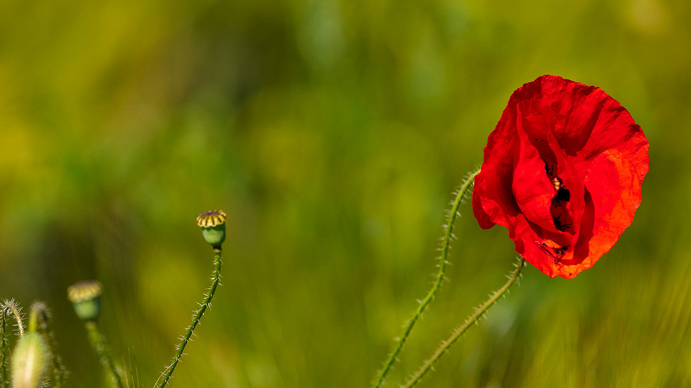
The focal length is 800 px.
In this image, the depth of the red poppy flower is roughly 25.6 cm.
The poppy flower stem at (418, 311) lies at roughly 25.4 cm from the camera.
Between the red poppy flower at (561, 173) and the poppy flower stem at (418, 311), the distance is 6.4 cm.
